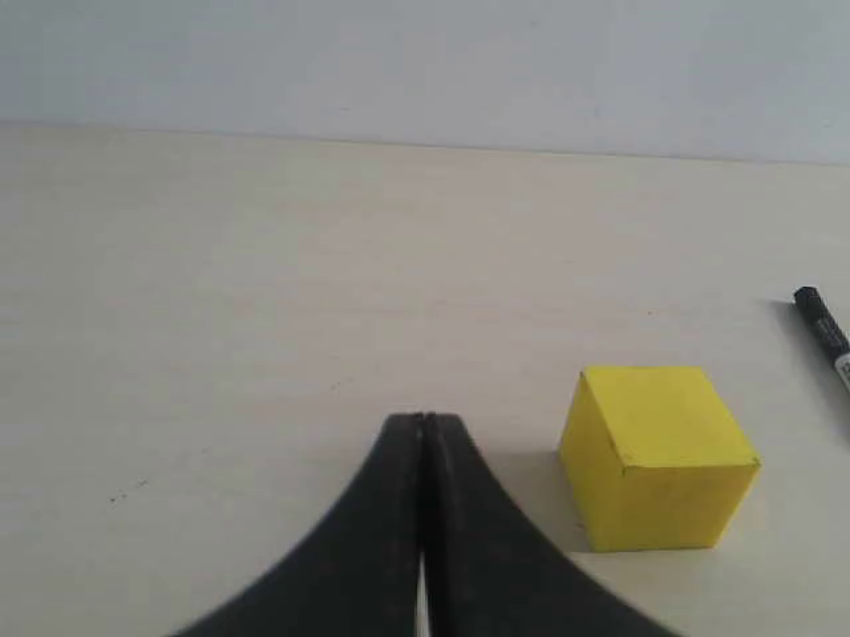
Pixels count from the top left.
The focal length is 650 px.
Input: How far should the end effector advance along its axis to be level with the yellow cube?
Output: 127 millimetres
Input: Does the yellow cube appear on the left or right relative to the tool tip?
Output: Right
